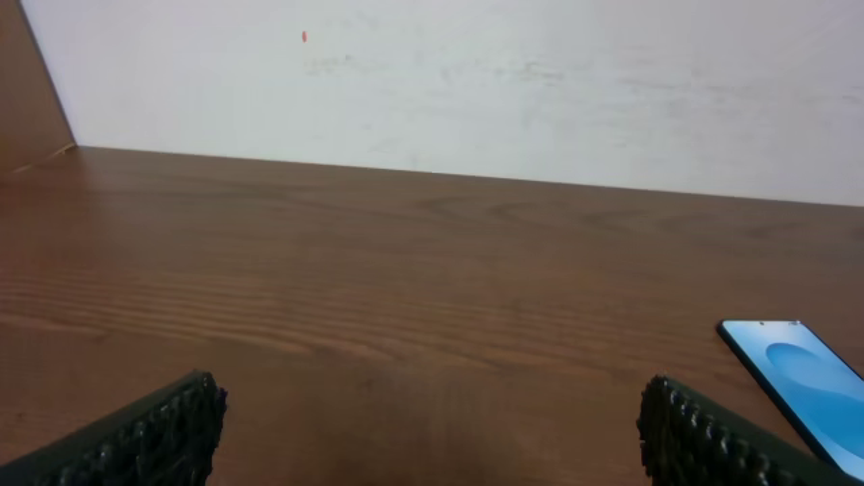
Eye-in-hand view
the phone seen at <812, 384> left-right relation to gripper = Right.
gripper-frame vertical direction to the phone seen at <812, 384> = Down.
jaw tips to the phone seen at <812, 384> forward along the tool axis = 16.5 cm.
